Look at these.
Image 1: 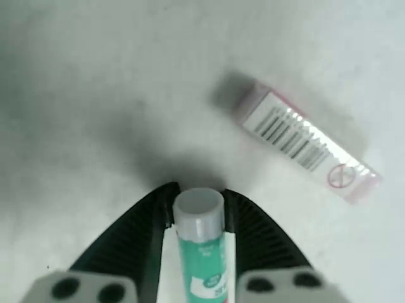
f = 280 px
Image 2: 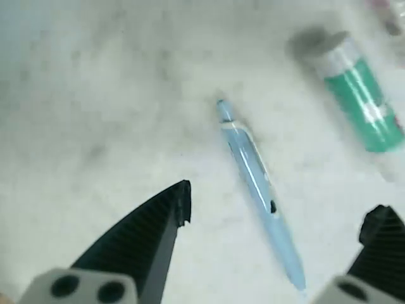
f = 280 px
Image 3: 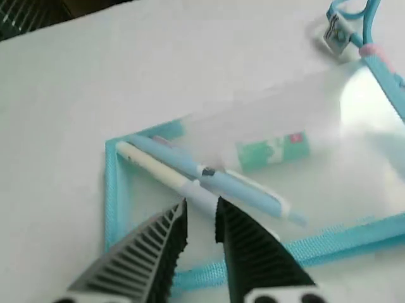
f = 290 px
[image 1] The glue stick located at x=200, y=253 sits eleven centimetres from the camera.
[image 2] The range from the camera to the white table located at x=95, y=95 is fifteen centimetres.
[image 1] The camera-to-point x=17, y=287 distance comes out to fourteen centimetres.
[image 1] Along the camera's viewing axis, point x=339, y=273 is fifteen centimetres out.
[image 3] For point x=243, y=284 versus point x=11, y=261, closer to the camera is point x=243, y=284.
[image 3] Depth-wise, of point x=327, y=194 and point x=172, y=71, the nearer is point x=327, y=194.
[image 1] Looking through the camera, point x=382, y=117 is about twelve centimetres away.
